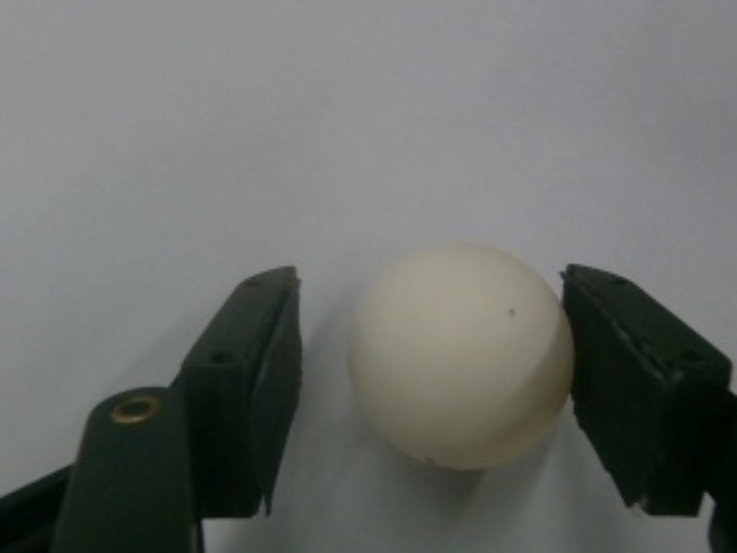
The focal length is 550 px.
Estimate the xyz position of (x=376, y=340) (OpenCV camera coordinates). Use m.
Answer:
(0.001, 0.009, 0.079)

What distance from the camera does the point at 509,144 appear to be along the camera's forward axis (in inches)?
6.51

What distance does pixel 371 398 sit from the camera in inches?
3.60

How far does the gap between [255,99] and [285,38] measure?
0.032 metres

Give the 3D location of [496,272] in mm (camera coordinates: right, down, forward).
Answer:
(18, -1, 78)

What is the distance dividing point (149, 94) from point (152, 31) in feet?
0.102

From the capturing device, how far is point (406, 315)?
0.083 meters

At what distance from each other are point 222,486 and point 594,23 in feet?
0.704

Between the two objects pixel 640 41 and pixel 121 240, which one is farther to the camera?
pixel 640 41

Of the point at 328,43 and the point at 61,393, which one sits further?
the point at 328,43

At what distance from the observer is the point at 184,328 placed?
0.396 ft

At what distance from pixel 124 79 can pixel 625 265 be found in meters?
0.152

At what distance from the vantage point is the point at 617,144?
0.171 meters

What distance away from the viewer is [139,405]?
2.59 inches

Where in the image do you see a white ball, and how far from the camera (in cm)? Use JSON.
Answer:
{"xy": [461, 355], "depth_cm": 8.5}

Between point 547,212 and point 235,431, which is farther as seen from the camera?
point 547,212

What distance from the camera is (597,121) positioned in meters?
0.176

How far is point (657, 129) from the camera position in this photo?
178mm
